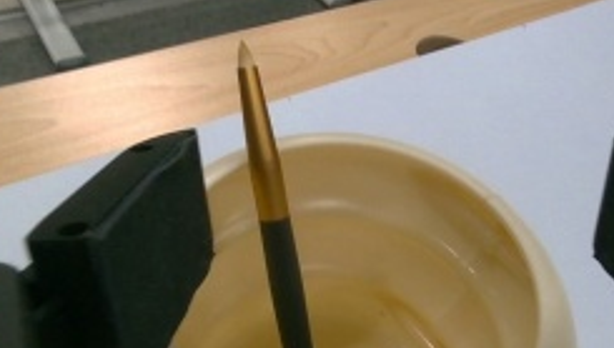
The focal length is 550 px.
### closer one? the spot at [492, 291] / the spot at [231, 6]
spot at [492, 291]

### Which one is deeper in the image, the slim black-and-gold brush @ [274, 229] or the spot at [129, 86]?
spot at [129, 86]

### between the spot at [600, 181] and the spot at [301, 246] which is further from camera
spot at [600, 181]

